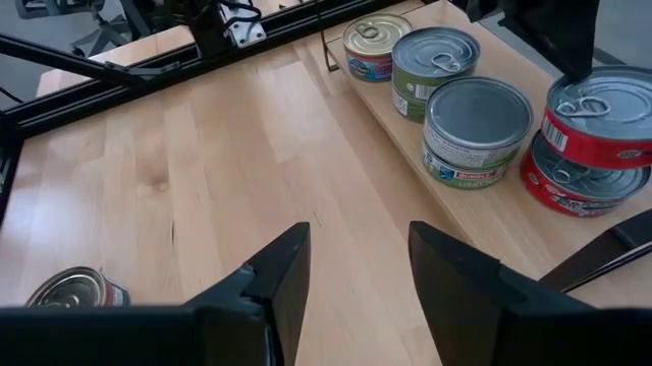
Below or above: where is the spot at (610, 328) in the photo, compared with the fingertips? Below.
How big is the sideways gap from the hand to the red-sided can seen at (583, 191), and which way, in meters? Right by 0.197 meters.
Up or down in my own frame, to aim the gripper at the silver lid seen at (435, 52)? Up.
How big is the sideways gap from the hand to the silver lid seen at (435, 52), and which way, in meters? Right by 0.103 meters.
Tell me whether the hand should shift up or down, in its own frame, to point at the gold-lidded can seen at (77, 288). Down.
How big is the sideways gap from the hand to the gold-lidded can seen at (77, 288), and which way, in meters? Left by 0.251 meters.
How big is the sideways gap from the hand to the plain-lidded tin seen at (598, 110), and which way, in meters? Right by 0.193 meters.
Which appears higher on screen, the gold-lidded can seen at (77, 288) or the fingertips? The fingertips.
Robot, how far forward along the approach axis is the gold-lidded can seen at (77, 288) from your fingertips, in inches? 6.6 inches.
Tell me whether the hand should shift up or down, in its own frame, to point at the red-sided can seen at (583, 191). Down.
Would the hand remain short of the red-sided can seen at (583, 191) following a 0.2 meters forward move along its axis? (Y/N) N.
